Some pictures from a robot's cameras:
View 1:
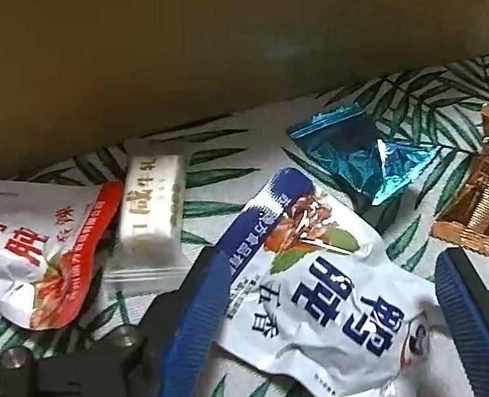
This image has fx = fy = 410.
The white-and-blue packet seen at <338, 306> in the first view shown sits 12.0cm from the camera.
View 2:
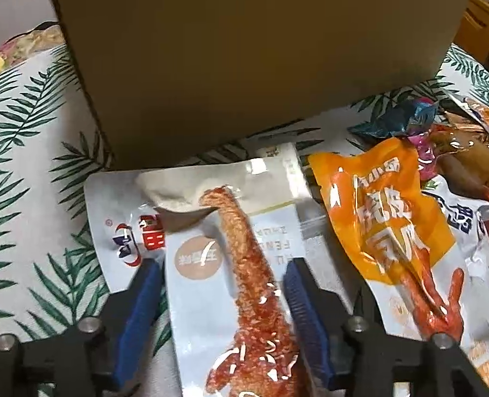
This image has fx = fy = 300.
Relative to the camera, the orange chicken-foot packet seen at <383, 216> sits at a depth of 13.4cm.
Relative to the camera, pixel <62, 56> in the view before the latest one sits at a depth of 13.2cm.
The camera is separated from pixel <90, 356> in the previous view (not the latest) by 7.8cm.
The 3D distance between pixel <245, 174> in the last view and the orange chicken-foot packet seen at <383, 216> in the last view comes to 6.9cm.
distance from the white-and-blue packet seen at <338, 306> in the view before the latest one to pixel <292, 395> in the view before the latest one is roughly 3.5cm
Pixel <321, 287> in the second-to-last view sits 12.4cm from the camera.
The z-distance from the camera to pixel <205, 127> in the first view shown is 18.6cm.
